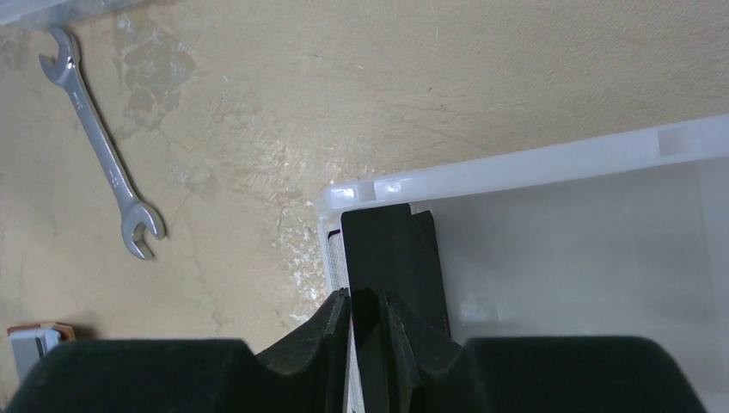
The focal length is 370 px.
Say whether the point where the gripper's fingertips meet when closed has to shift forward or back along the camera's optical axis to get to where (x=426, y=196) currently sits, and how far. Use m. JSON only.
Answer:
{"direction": "forward", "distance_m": 0.051}

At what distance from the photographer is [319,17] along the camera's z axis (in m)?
0.222

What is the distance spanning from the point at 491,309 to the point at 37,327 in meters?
0.451

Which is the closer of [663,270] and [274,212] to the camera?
[663,270]

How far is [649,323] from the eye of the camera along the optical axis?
0.166 meters

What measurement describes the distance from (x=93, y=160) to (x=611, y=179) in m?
0.394

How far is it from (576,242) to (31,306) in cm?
53.0

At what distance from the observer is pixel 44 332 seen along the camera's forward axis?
0.365 m

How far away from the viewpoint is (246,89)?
0.250 meters

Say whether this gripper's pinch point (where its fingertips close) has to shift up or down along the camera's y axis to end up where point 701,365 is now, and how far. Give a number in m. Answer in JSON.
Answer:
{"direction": "down", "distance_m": 0.040}

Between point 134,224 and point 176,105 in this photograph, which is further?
point 134,224

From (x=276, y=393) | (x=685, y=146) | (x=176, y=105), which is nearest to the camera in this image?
(x=276, y=393)

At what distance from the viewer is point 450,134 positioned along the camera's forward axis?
19.6 centimetres

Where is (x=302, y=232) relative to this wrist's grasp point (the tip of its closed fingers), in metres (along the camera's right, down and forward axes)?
(-0.043, -0.013, 0.094)

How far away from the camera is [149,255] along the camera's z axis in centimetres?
30.6

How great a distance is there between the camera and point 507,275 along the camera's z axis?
0.190 meters

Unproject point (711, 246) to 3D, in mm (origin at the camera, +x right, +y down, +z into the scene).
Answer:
(142, 14, 154)

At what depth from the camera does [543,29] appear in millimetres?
173

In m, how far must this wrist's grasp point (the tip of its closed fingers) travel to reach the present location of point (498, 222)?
0.080

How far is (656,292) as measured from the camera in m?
0.163

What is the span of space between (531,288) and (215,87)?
0.789 ft

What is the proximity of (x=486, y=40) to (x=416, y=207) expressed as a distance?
0.299ft

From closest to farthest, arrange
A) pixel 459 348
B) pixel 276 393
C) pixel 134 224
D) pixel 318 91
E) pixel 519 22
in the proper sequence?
pixel 276 393, pixel 459 348, pixel 519 22, pixel 318 91, pixel 134 224

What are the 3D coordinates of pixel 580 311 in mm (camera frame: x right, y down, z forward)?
(100, 47, 177)

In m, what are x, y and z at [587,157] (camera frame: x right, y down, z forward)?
(0.099, -0.025, 0.169)

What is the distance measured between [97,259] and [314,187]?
250 millimetres

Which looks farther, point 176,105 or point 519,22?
point 176,105
